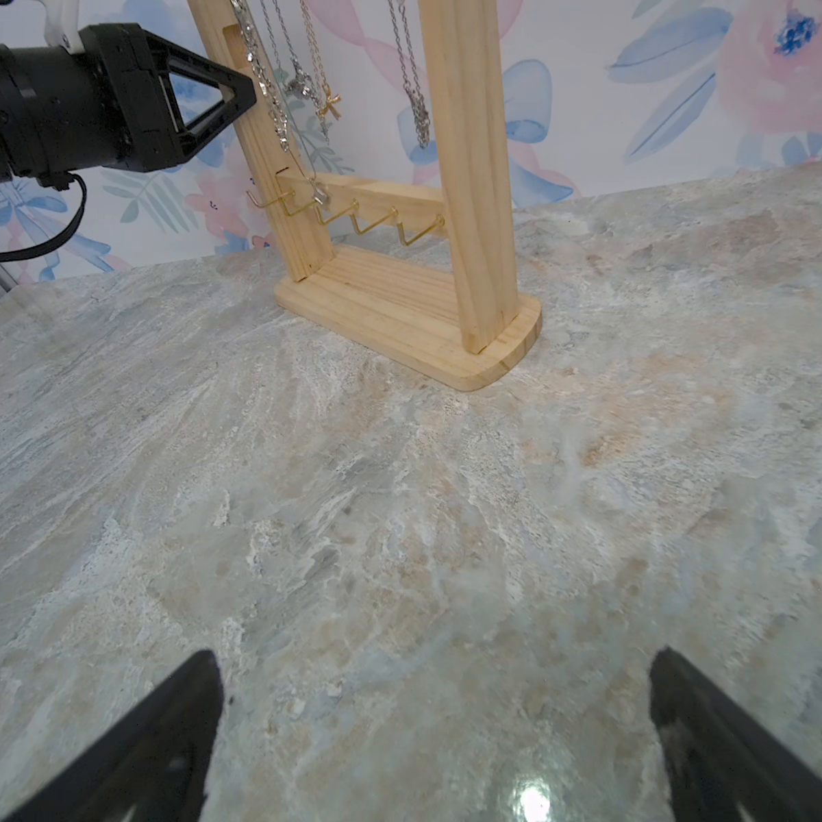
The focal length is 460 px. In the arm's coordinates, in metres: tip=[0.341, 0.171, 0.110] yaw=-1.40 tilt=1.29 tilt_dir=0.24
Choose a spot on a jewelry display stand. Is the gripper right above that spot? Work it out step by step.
Jewelry display stand: at (400, 303)
Spot straight below the gripper: (507, 784)
Error right in the picture ≈ -0.054 m
Error up in the picture ≈ 0.280 m
Picture right, in the arm's axes = (cos(yaw), sin(yaw)) = (cos(-1.40), sin(-1.40)) = (0.170, -0.985)
Picture up, in the arm's axes = (-sin(yaw), cos(yaw)) = (0.985, 0.170)
Move = error right · picture right + error up · picture up = -0.054 · (0.170, -0.985) + 0.280 · (0.985, 0.170) = (0.267, 0.101) m
New position = tip + move = (0.341, 0.171) + (0.267, 0.101) = (0.608, 0.272) m
Distance to move = √(0.267² + 0.101²) = 0.285 m
Lined up (within 0.02 m)? 0.285 ≥ 0.02, so no
